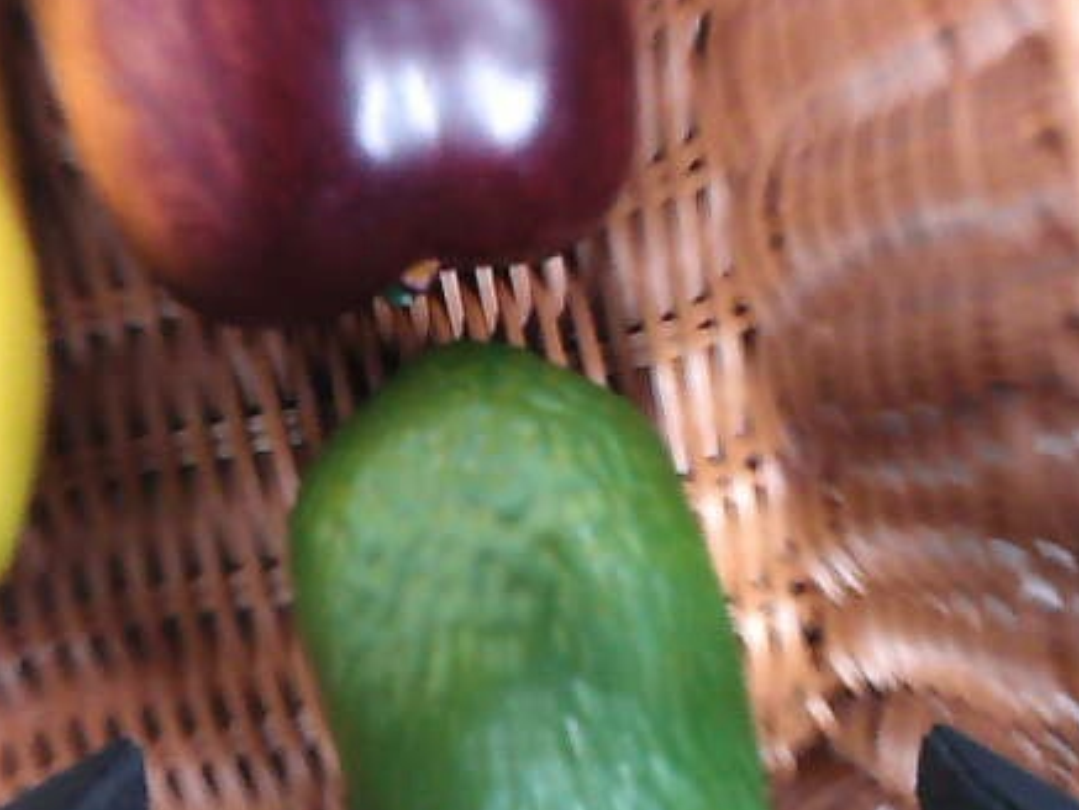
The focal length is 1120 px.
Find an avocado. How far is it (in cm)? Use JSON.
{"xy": [514, 628], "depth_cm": 11.9}
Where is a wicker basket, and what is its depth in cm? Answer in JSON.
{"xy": [895, 282], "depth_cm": 14.5}
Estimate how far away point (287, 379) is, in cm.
16.8
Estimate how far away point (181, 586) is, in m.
0.17
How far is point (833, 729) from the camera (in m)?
0.18
